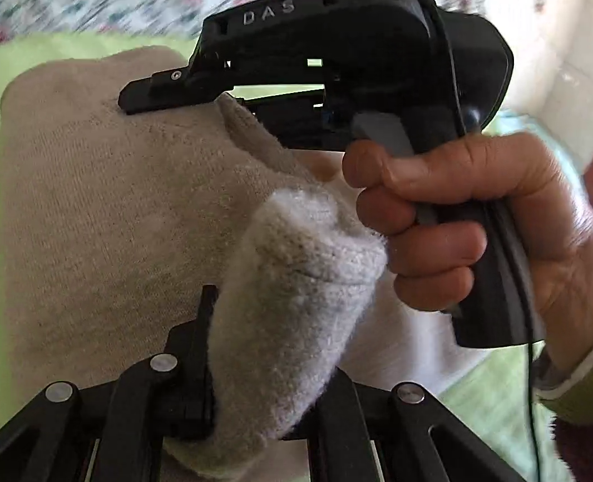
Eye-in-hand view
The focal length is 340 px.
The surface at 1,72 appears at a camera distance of 0.25 m.
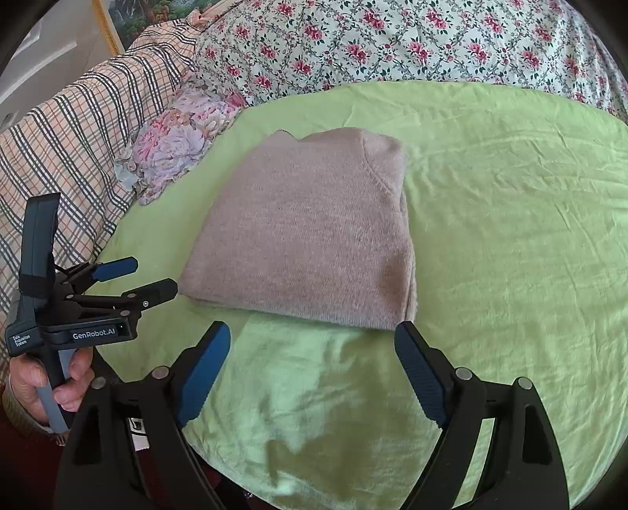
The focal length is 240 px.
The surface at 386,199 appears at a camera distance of 0.21 m.
